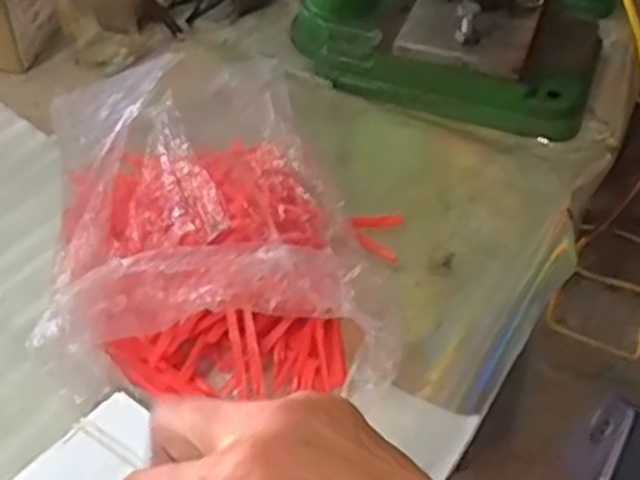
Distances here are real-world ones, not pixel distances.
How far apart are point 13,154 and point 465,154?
0.323 meters

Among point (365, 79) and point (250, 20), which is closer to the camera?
point (365, 79)

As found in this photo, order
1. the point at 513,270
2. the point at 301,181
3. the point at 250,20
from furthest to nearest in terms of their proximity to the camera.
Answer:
the point at 250,20
the point at 513,270
the point at 301,181

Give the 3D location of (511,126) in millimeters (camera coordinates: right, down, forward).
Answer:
(148, -87, 623)

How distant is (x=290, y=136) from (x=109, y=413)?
0.185 metres

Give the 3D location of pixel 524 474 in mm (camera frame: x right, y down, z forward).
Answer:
(267, 306, 1052)

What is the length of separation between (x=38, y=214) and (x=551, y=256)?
13.12 inches

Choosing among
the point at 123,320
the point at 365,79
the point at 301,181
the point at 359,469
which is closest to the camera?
the point at 359,469

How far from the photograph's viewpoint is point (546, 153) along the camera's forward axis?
23.72 inches

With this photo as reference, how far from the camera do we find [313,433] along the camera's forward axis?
244 mm

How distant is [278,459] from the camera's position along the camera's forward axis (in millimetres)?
231

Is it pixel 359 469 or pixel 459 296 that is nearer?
pixel 359 469

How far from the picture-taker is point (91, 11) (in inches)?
25.60

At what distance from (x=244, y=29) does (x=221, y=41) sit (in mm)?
32

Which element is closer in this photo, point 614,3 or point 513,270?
point 513,270

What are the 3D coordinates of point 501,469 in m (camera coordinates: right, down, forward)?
(0.238, 0.301, 1.056)

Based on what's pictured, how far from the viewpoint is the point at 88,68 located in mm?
655

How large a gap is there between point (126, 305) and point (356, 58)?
0.341 meters

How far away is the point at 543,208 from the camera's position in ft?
1.791

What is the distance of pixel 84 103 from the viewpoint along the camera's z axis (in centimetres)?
50.7

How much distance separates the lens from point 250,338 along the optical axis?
42.4cm

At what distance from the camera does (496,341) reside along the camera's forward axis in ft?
1.532

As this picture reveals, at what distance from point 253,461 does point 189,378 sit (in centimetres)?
20.3
